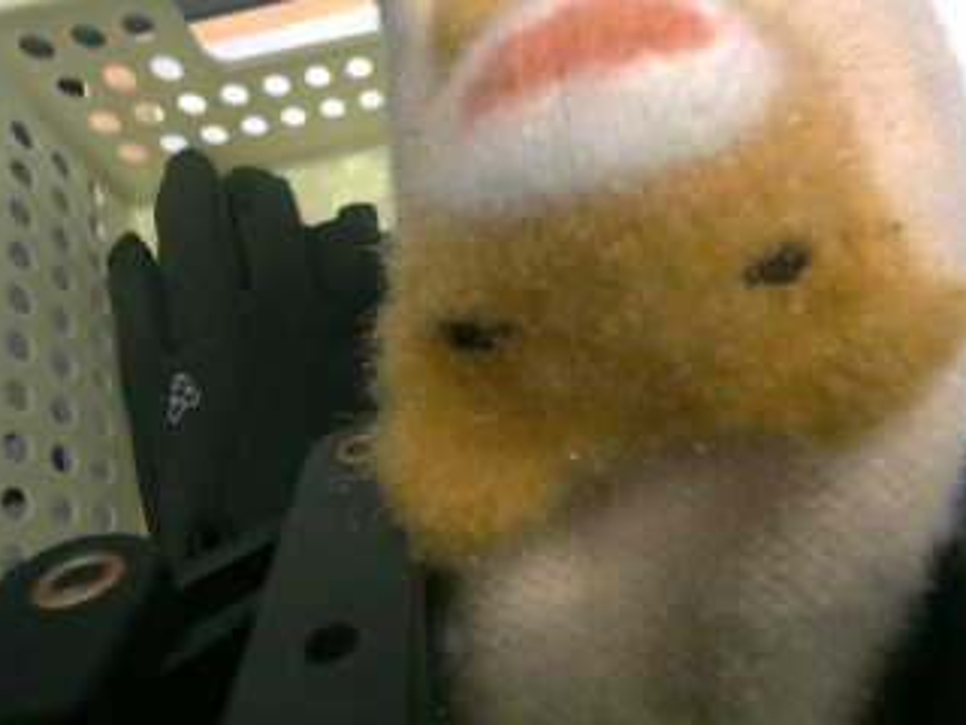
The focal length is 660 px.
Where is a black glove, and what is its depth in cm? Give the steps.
Location: (243, 312)
Edge pixels: (123, 367), (363, 339)
Apparent span = sqrt((363 - 123)^2 + (367 - 339)^2) = 242 px
True span ≈ 7.9 cm
Distance = focal length * true span / apparent span = 660 * 7.9 / 242 = 21.5 cm
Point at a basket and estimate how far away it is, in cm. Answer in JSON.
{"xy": [86, 89], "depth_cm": 21.7}
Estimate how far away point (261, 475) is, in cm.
18.9
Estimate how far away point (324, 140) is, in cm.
25.7
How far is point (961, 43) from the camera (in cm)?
29.6
